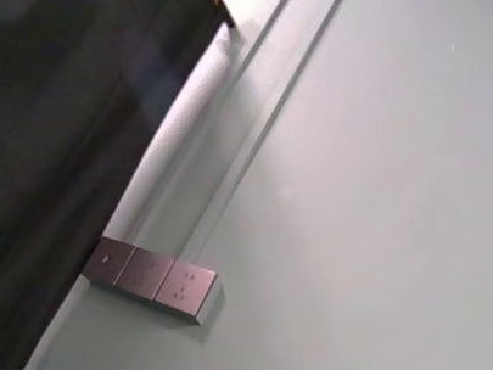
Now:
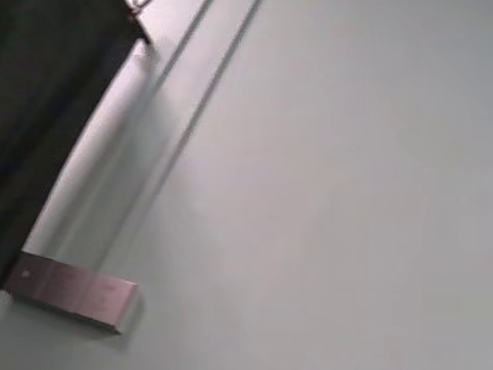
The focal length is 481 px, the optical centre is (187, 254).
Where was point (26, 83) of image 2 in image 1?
[110, 67]
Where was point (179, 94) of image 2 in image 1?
[264, 78]
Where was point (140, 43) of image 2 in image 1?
[224, 27]
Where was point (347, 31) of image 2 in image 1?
[453, 5]
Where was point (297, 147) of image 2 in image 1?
[394, 133]
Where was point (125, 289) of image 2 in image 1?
[206, 278]
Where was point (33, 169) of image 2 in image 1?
[115, 155]
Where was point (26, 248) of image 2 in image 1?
[106, 233]
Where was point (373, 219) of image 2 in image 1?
[482, 212]
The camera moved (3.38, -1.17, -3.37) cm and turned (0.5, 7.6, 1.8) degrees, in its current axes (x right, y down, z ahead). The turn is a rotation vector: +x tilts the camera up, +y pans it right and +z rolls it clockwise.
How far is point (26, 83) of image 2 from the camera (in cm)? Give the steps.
In image 1: (110, 67)
Lens distortion: small
With the camera's turn undone = (110, 67) rotated by (-0.5, -7.6, -1.8) degrees = (37, 70)
Parallax in y = 70 - 83 = -13 px
Pixels from centre = 70 - 254 = -184 px
Depth = (focal length × move down - pixels from centre × move ahead) / parallax = (481 × (-1.17) - (-184) × (-3.37)) / (-13) = (-562.77 - 620.08) / (-13) = -1182.85 / (-13) = 91.0 cm
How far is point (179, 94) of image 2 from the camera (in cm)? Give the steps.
In image 1: (264, 78)
Lens distortion: small
With the camera's turn undone = (264, 78) rotated by (-0.5, -7.6, -1.8) degrees = (194, 83)
Parallax in x = 194 - 179 = 15 px
Pixels from centre = 194 - 187 = 7 px
Depth = (focal length × move right - pixels from centre × move ahead) / parallax = (481 × 3.38 - 7 × (-3.37)) / 15 = (1625.78 - (-23.59)) / 15 = 1649.37 / 15 = 110.0 cm
